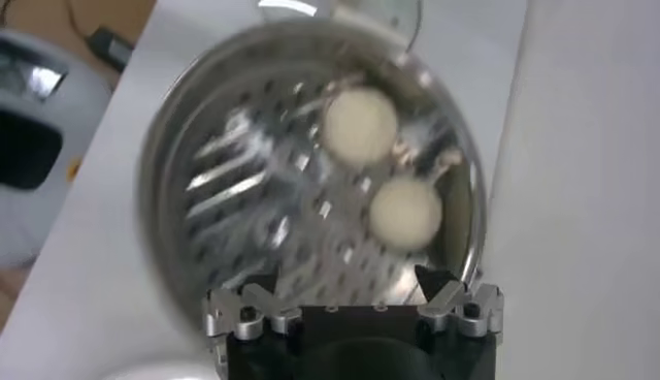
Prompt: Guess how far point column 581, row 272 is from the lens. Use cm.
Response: Estimated at 42.4 cm.

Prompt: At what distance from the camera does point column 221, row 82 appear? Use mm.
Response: Close to 315 mm.

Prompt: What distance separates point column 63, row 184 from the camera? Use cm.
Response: Close to 82.7 cm.

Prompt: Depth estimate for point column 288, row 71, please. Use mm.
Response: Roughly 347 mm from the viewpoint.

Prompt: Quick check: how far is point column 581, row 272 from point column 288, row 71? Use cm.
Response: About 42.9 cm.

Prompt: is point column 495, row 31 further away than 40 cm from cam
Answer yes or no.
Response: Yes

